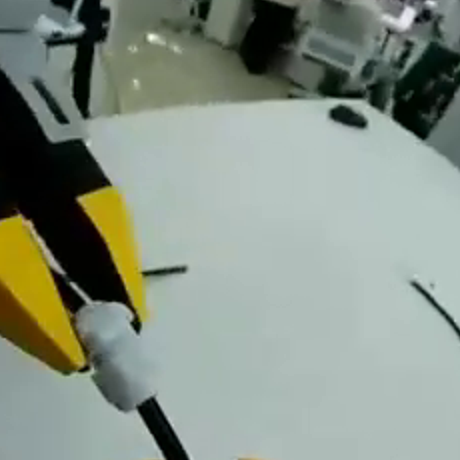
Input: What's the end-to-end length of the gland seen at 111,355? A rough figure will do.
Output: 34 mm.
Input: Can you estimate how wide the gland seen at 111,355 actually is? A rough figure will do.
Output: 17 mm.
Input: Tell me the distance from the viewpoint to the gland seen at 111,355. A rough figure will do.
Output: 118 mm.
